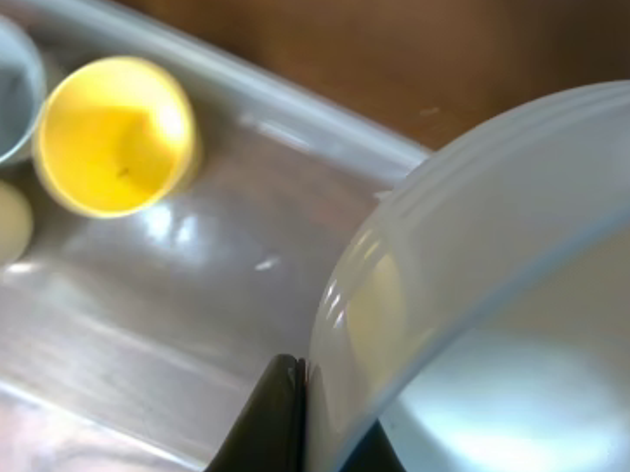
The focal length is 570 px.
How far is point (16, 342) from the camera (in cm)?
36.1
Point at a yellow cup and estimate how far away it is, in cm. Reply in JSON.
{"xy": [118, 151], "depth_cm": 35.1}
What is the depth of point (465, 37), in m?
0.37
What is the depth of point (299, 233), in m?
0.37
